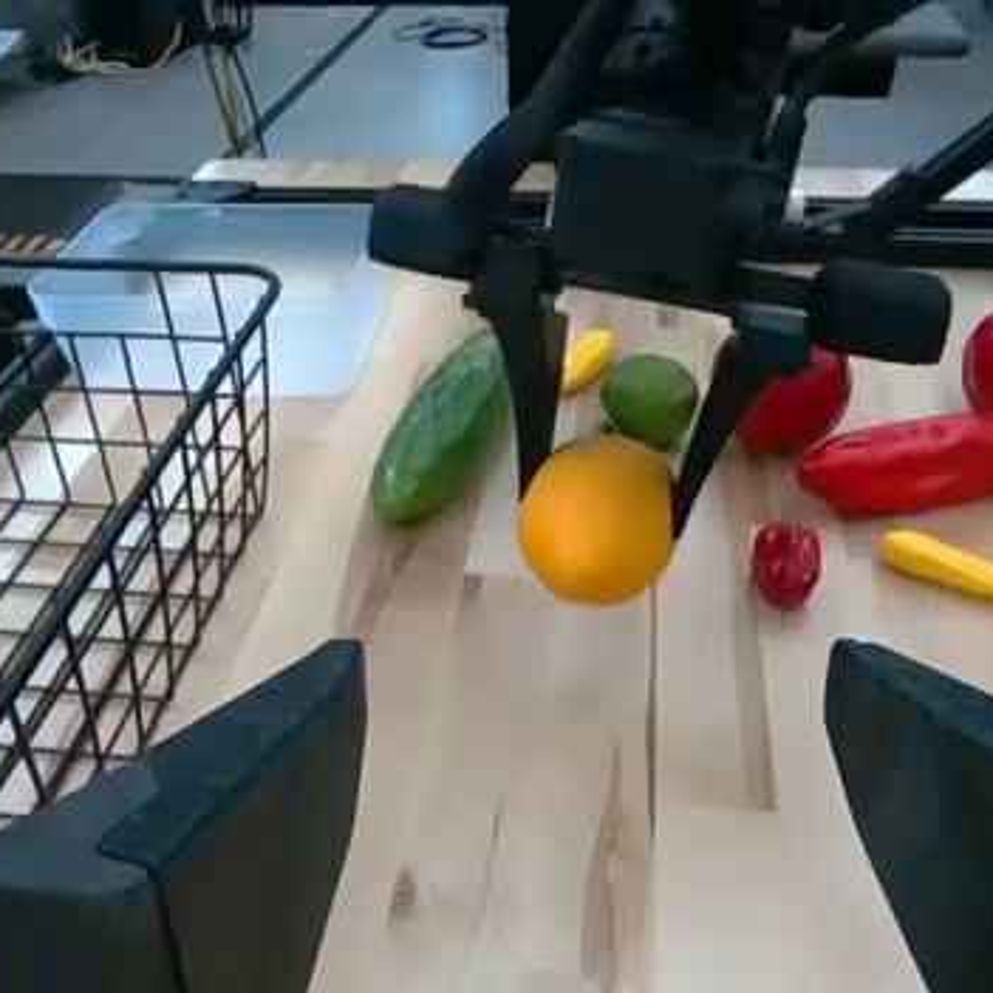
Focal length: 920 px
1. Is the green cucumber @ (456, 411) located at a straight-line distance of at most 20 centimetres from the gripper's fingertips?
no
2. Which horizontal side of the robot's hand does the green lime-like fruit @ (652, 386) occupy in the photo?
right
